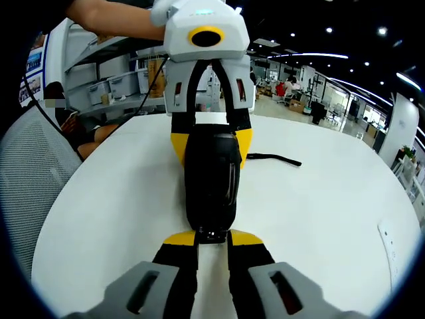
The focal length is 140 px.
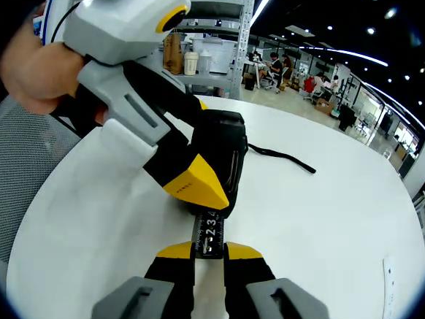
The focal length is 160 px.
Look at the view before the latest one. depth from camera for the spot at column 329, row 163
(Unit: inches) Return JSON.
{"value_in": 9.3}
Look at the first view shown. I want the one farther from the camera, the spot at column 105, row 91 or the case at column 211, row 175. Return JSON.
{"value": "spot at column 105, row 91"}
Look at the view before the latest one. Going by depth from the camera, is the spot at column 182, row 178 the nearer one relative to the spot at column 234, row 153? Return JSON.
{"value": false}
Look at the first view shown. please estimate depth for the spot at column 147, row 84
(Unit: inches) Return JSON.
{"value_in": 35.8}
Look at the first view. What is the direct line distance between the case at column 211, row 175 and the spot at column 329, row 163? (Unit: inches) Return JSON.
{"value_in": 11.4}
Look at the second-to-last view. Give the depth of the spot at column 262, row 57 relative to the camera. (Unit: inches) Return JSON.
{"value_in": 167.4}
